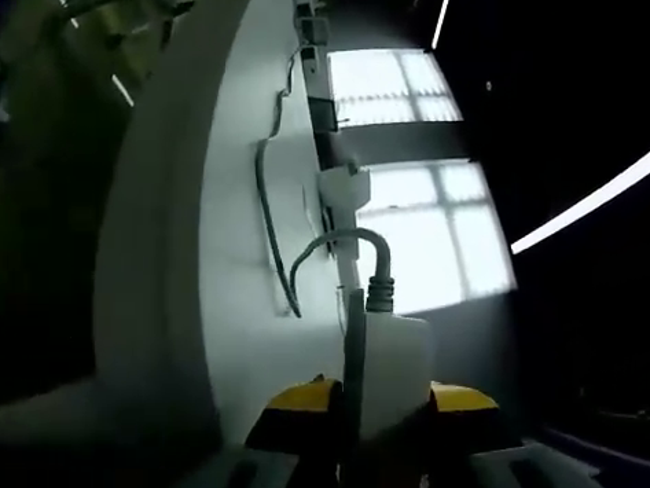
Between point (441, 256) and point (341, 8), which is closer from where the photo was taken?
point (441, 256)

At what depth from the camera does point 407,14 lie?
4011 mm

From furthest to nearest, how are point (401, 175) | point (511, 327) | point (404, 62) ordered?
point (404, 62) > point (401, 175) > point (511, 327)

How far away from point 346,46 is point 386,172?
98.36 inches

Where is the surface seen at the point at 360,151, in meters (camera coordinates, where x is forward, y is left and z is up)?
(3.108, -0.378, 1.034)

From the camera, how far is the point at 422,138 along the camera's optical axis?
10.194ft

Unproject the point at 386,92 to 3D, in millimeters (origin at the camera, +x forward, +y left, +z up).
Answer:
(3409, -750, 2023)

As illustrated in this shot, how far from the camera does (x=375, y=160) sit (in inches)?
120.43

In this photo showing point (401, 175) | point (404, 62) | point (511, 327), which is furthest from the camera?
point (404, 62)

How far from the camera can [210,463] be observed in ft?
0.225

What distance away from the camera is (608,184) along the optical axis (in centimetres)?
110.2

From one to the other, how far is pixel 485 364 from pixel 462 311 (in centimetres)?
62.4

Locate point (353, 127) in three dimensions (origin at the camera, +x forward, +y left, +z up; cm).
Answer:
(320.3, -30.3, 137.8)

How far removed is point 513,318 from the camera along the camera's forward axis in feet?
8.005

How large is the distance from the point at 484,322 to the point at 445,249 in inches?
33.48

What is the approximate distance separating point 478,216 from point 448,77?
2307 millimetres

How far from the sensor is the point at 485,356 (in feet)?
7.794

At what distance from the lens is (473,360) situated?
238.0 centimetres

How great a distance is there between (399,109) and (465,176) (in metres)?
1.223

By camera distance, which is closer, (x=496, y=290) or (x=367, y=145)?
(x=496, y=290)

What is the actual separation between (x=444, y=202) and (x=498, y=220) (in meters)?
0.653

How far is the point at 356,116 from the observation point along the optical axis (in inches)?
130.20

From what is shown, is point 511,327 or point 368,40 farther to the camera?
point 368,40
